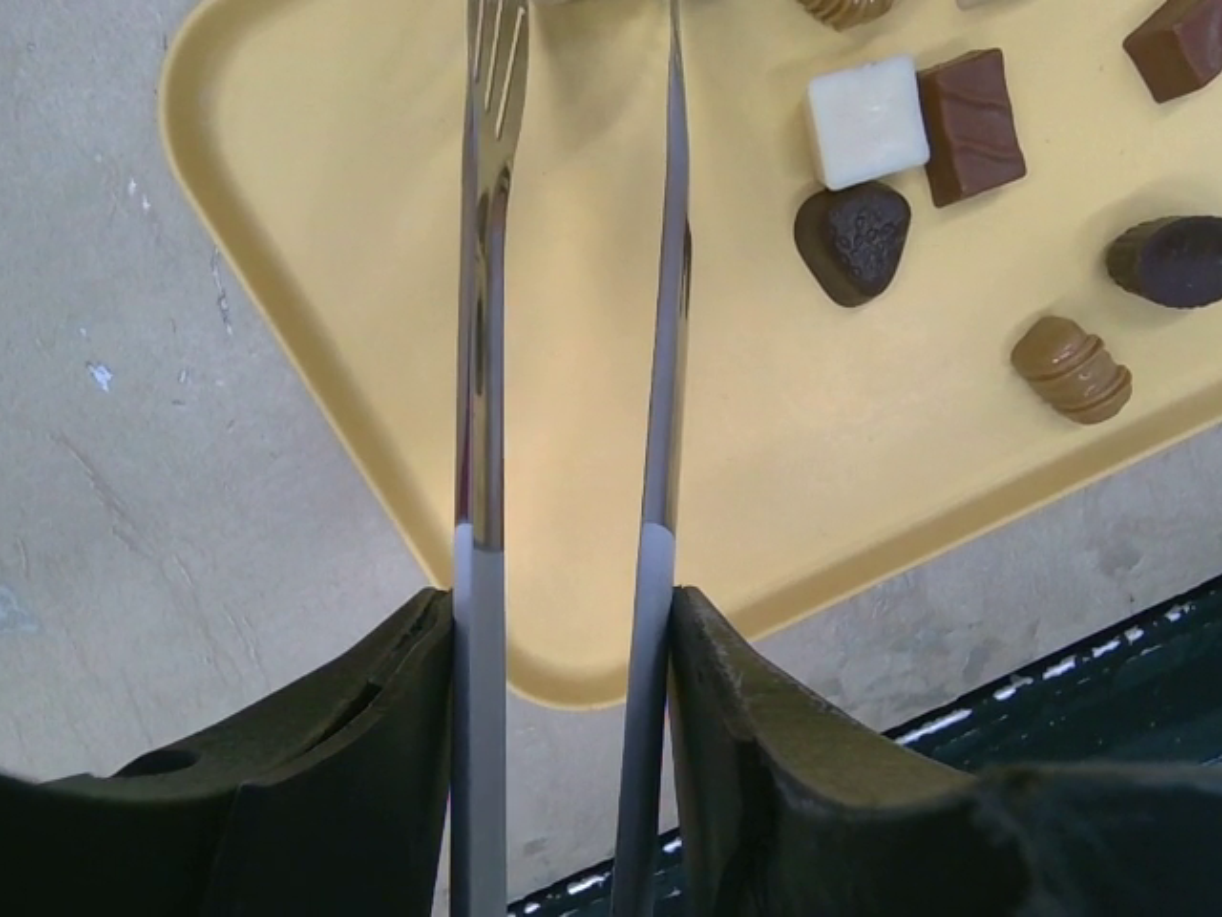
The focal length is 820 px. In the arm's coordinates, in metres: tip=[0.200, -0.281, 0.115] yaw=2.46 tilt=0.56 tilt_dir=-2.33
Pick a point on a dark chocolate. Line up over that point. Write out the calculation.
Dark chocolate: at (850, 228)
Going straight down, the gripper lands at: (562, 461)
Offset right in the image: about 0.075 m
Offset up in the image: about 0.067 m
Image right, in the arm's axes = (cos(yaw), sin(yaw)) = (cos(2.46), sin(2.46)) = (-0.777, 0.630)
Image up, in the arm's axes = (-sin(yaw), cos(yaw)) = (-0.630, -0.777)
Move = offset right * image right + offset up * image up = 0.075 * (-0.777, 0.630) + 0.067 * (-0.630, -0.777) = (-0.100, -0.005) m
New position = tip + move = (0.200, -0.281) + (-0.100, -0.005) = (0.100, -0.286) m
Distance to move = sqrt((-0.100)^2 + (-0.005)^2) = 0.100 m
Lined up already (within 0.02 m)? 0.100 >= 0.02, so no
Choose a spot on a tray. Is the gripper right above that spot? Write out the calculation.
Tray: at (873, 440)
Going straight down, the gripper lands at: (562, 461)
Offset right in the image: about 0.093 m
Offset up in the image: about 0.006 m
Image right, in the arm's axes = (cos(yaw), sin(yaw)) = (cos(2.46), sin(2.46)) = (-0.777, 0.630)
Image up, in the arm's axes = (-sin(yaw), cos(yaw)) = (-0.630, -0.777)
Move = offset right * image right + offset up * image up = 0.093 * (-0.777, 0.630) + 0.006 * (-0.630, -0.777) = (-0.076, 0.054) m
New position = tip + move = (0.200, -0.281) + (-0.076, 0.054) = (0.124, -0.227) m
Distance to move = sqrt((-0.076)^2 + 0.054^2) = 0.093 m
Lined up (within 0.02 m)? 0.093 >= 0.02, so no
